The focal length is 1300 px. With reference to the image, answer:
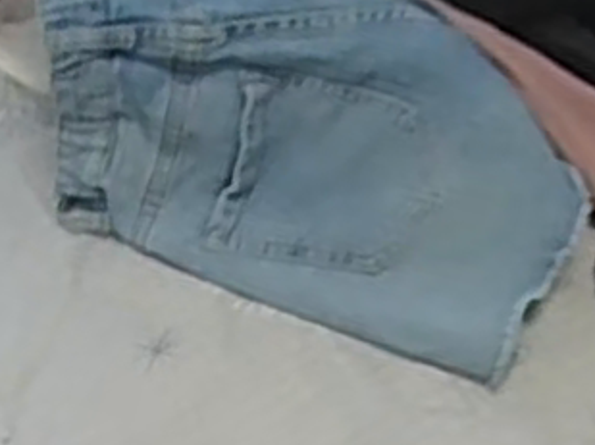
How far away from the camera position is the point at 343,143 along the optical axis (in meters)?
0.848

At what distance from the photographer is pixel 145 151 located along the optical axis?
86.3cm

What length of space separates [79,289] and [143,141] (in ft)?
0.352

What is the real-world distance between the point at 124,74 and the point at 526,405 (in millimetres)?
336

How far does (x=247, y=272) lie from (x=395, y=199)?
0.110m

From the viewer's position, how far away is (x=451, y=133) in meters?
0.842

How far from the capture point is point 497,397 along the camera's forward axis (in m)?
0.844

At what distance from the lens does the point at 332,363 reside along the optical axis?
841 millimetres

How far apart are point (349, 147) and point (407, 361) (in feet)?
0.477

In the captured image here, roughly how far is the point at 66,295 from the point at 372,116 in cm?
23.4

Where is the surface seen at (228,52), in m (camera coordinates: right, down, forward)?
(-0.044, -0.107, 0.821)

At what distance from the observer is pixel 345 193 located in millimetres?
854

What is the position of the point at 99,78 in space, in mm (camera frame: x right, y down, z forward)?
(-126, -91, 822)

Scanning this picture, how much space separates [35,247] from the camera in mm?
879

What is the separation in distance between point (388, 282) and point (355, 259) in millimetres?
26

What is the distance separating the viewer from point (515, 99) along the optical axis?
848 mm

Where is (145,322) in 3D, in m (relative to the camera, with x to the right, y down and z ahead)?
(-0.100, 0.066, 0.848)

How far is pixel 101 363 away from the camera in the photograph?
2.721ft
